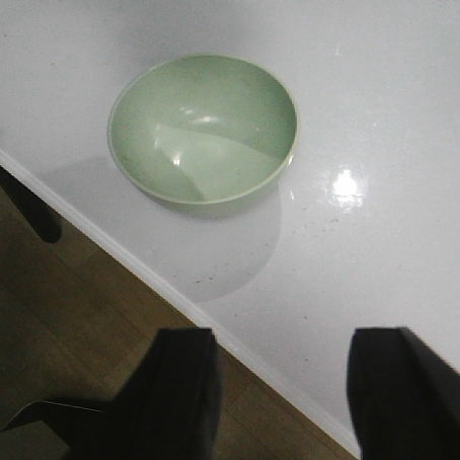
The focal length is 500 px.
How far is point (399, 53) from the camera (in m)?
0.470
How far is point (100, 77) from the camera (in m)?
0.448
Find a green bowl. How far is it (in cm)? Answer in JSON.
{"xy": [202, 127], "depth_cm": 40.1}
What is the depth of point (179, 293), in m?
0.357
